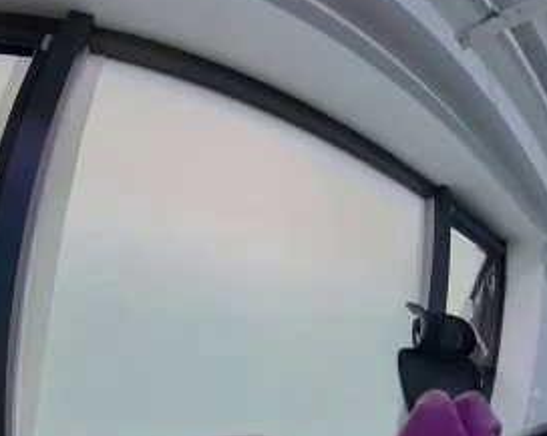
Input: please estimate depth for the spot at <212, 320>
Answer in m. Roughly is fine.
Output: Looks like 0.80 m.
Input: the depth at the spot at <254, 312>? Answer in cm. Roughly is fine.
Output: The spot at <254, 312> sits about 88 cm away.
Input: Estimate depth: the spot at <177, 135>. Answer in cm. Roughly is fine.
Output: I'd say 89 cm.
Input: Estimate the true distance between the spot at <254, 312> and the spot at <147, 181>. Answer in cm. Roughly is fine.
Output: About 49 cm apart.
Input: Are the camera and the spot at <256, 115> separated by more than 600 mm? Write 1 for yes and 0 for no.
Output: 1
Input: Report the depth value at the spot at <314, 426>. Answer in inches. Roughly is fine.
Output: The spot at <314, 426> sits about 35 in away.
